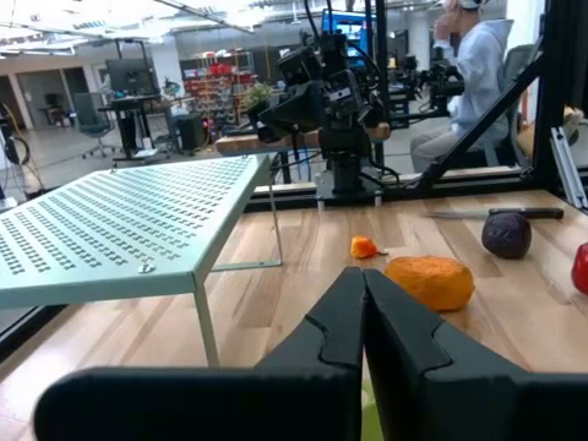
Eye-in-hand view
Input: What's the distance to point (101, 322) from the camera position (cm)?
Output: I'd say 47.8 cm.
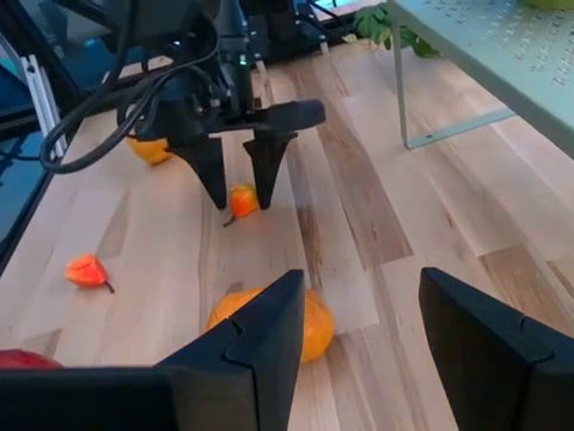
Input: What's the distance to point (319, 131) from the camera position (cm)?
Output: I'd say 47.3 cm.
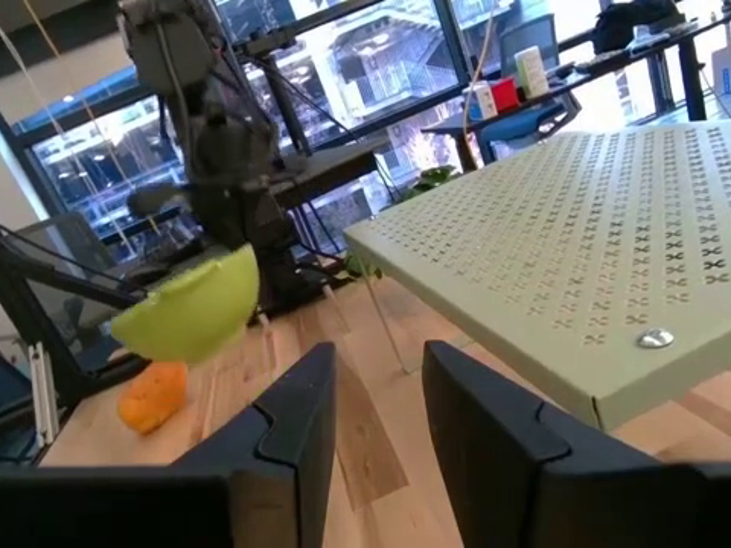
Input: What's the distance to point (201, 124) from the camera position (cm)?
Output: I'd say 45.4 cm.
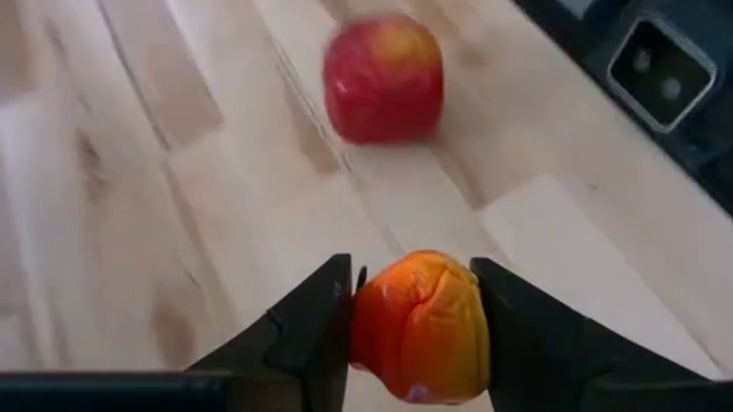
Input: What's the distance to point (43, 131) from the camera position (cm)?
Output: I'd say 29.3 cm.
